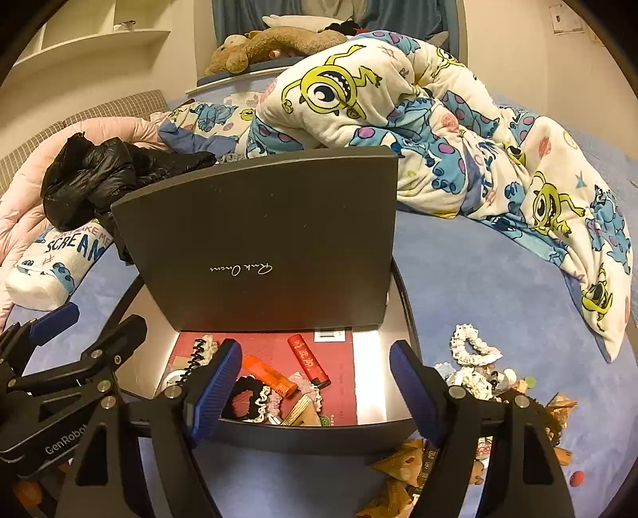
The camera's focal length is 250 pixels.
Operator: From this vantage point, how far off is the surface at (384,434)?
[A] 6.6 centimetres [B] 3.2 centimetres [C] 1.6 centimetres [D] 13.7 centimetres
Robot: D
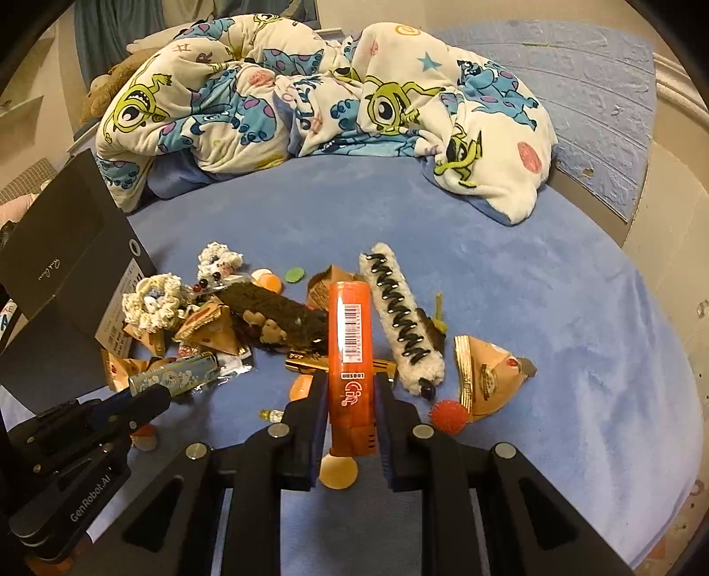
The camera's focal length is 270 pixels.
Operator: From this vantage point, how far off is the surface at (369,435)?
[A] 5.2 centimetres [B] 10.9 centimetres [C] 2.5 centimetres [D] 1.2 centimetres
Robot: B
